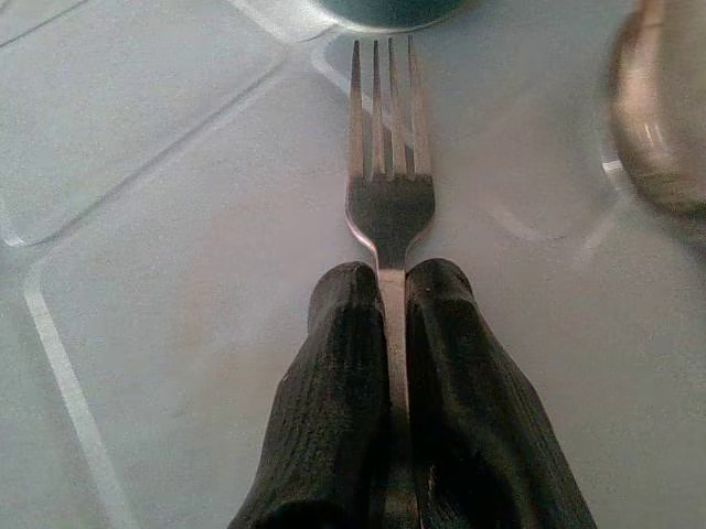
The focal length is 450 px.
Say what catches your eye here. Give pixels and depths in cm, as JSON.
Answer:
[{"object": "thin silver metal fork", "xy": [388, 165], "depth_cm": 12.0}]

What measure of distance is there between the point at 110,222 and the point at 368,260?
0.227ft

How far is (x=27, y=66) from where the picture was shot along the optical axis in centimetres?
14.8

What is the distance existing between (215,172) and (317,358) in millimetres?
77

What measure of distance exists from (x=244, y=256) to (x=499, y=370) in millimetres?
70

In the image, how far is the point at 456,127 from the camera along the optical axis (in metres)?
0.125

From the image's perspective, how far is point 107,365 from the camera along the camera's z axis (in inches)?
3.97

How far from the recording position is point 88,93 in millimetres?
140

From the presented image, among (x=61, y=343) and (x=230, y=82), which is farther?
(x=230, y=82)

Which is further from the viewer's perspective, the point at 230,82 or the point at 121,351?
the point at 230,82

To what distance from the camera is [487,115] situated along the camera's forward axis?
0.126 metres

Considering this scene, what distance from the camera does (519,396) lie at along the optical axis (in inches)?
2.50

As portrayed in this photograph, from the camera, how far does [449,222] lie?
0.115m

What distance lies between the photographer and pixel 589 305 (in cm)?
10.6

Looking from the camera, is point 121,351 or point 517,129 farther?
point 517,129

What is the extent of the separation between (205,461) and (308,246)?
0.174ft

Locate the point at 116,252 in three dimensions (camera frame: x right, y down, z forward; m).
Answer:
(-0.060, -0.002, 0.114)

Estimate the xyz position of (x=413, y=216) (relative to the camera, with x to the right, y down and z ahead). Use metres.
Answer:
(0.016, -0.011, 0.112)
